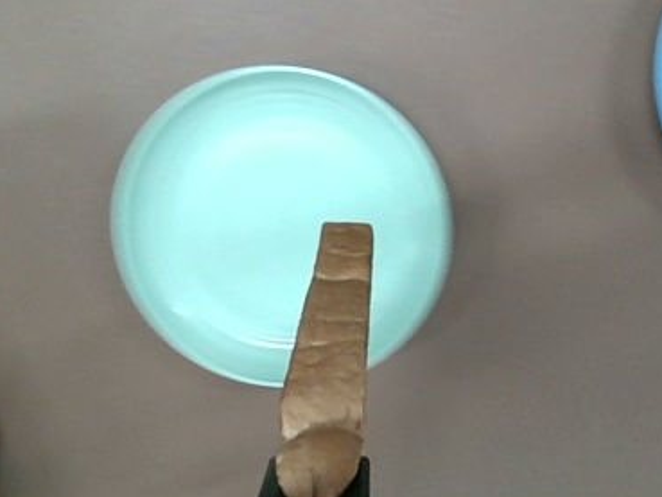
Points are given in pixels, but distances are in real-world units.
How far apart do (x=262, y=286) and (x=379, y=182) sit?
0.330 feet

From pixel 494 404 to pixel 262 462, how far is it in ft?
0.541

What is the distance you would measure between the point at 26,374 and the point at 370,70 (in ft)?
1.012

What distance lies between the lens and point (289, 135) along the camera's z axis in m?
0.421

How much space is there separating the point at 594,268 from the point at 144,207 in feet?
0.932

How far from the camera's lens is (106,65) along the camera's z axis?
424 mm

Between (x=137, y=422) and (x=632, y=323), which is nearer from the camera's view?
(x=632, y=323)

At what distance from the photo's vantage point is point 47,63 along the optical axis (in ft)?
1.400

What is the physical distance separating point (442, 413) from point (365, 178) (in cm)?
17.0

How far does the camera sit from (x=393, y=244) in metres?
0.433

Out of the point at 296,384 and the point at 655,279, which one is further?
the point at 655,279

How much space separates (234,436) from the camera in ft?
1.595

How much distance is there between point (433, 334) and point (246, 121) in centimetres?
18.1

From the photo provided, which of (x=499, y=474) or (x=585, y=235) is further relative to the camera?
(x=499, y=474)

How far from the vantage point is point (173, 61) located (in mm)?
421

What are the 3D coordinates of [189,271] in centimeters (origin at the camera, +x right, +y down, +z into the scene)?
(-9.0, 1.5, 44.7)

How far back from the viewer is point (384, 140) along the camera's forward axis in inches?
16.28

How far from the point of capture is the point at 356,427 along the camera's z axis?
6.02 inches

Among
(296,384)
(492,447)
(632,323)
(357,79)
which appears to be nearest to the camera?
(296,384)

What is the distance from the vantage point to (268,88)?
40.9 centimetres

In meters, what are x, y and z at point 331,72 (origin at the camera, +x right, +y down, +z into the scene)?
(0.000, -0.105, 0.415)

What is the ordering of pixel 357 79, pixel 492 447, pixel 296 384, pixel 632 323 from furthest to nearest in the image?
pixel 492 447 > pixel 632 323 > pixel 357 79 > pixel 296 384

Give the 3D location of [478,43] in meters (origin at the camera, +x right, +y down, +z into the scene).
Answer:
(0.087, -0.121, 0.404)
